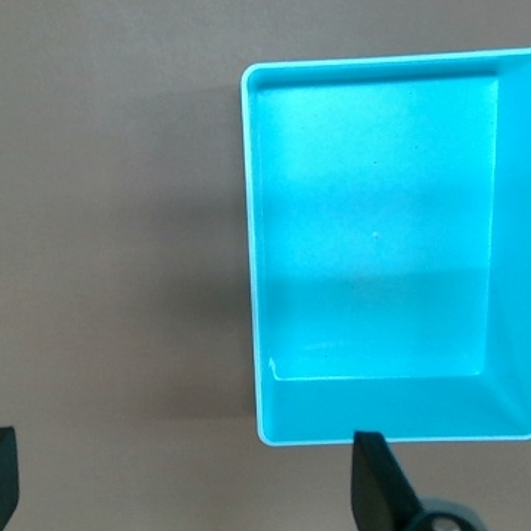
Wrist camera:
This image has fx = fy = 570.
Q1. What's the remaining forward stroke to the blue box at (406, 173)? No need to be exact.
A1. around 386 millimetres

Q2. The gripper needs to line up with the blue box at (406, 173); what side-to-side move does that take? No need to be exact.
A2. right: 183 millimetres

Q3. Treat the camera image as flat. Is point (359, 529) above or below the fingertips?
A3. below

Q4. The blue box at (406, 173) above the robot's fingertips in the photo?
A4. yes

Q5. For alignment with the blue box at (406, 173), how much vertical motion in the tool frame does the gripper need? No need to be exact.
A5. up: 77 millimetres

